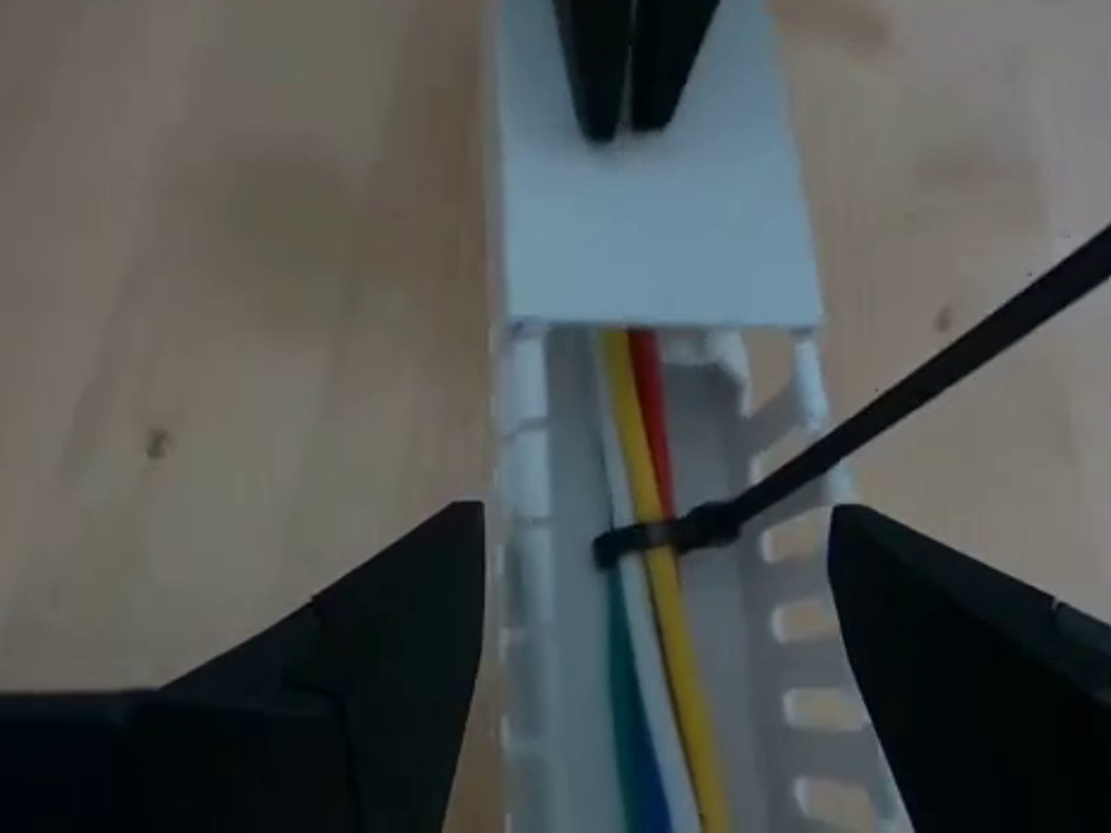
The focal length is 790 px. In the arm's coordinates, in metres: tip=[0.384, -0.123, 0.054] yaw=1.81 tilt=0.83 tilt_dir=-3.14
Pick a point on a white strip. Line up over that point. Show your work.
White strip: at (632, 567)
Going straight down, the gripper lands at: (581, 594)
Offset right in the image ≈ 0.008 m
Offset up in the image ≈ 0.004 m
Image right, in the arm's axes = (cos(yaw), sin(yaw)) = (cos(1.81), sin(1.81)) = (-0.237, 0.972)
Image up, in the arm's axes = (-sin(yaw), cos(yaw)) = (-0.972, -0.237)
Move = offset right × image right + offset up × image up = 0.008 × (-0.237, 0.972) + 0.004 × (-0.972, -0.237) = (-0.006, 0.007) m
New position = tip + move = (0.384, -0.123) + (-0.006, 0.007) = (0.378, -0.116) m
Distance to move = √((-0.006)² + 0.007²) = 0.009 m
Lined up before the move (within 0.02 m)? 0.009 < 0.02, so yes
